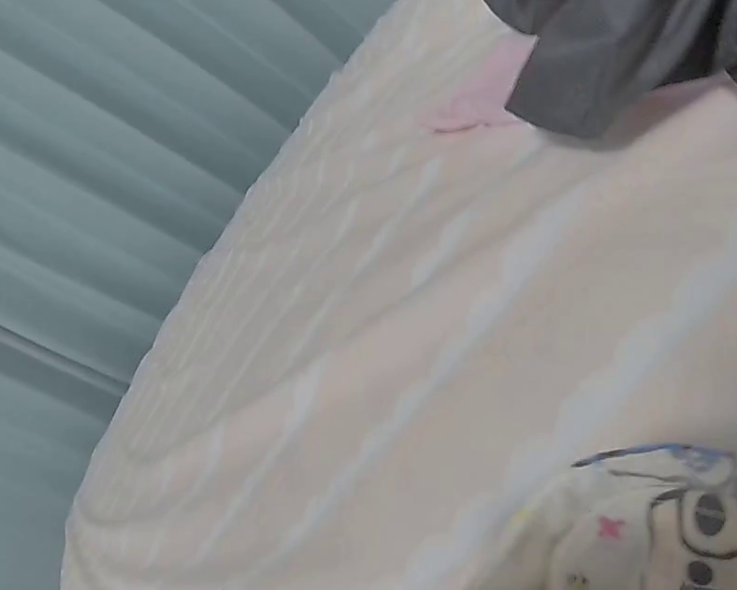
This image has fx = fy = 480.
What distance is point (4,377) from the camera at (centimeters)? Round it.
110 cm
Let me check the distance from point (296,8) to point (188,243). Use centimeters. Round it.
60 cm
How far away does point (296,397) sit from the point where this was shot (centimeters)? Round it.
32 cm
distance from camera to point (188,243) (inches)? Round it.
46 in
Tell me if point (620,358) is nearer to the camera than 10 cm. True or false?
False
